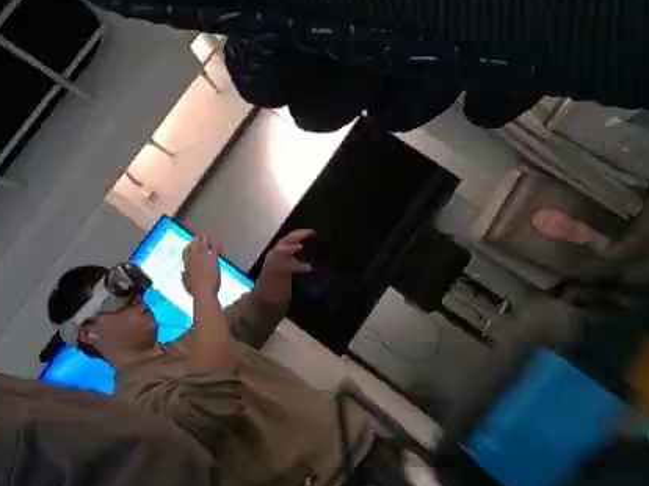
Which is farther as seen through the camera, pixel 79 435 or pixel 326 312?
pixel 326 312

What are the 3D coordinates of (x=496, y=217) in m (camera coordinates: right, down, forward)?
(0.974, -0.149, 3.572)

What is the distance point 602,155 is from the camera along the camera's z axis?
3.414 m

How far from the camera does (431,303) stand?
3179mm

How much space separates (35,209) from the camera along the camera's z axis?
10.839ft

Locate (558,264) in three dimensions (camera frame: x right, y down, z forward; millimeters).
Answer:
(1290, 114, 3480)

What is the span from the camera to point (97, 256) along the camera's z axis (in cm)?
354.6

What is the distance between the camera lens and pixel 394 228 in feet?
11.506

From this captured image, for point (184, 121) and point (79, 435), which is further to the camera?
point (184, 121)

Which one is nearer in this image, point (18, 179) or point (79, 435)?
point (79, 435)

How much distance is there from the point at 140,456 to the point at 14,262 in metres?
3.186

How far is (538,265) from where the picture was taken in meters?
3.506

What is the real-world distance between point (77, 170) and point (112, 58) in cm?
62.5

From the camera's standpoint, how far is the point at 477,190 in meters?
3.710

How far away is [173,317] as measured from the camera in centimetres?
300.2

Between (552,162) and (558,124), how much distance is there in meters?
0.213

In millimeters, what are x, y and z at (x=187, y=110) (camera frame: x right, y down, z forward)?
(-851, -823, 3863)

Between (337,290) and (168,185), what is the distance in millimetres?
1232

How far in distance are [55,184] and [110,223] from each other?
1.251 ft

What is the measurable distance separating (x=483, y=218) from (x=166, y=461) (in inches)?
131.22

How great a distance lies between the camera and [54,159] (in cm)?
331.0
